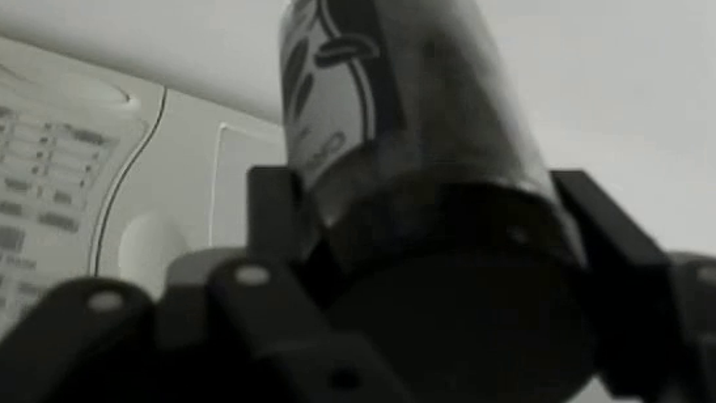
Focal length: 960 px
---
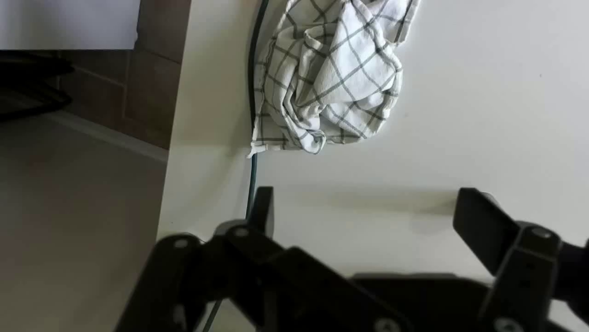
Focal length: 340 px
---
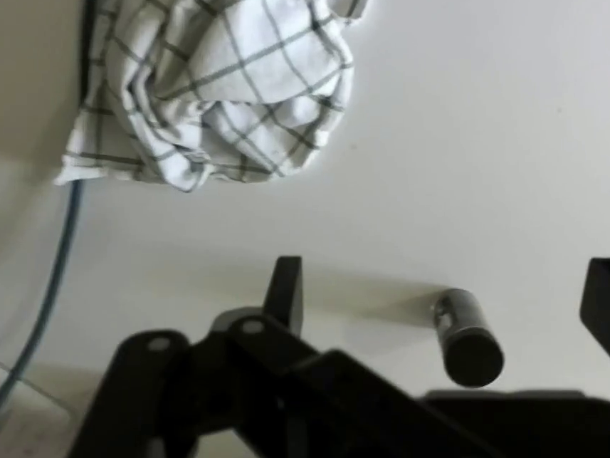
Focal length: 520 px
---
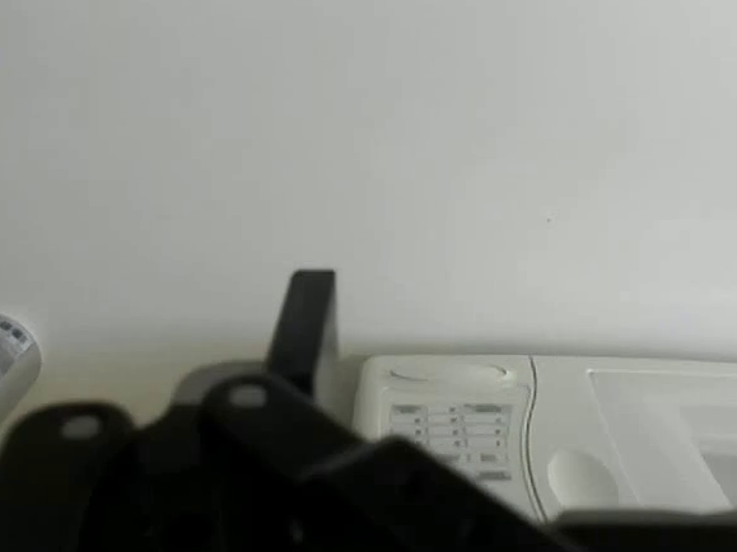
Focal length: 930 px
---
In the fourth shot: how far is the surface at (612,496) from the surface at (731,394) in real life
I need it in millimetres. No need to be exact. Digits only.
144
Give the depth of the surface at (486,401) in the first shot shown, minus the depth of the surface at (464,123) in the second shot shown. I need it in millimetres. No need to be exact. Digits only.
-318
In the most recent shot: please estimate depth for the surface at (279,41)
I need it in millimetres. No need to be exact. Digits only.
514
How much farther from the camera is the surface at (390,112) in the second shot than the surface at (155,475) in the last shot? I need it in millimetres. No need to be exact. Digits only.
369
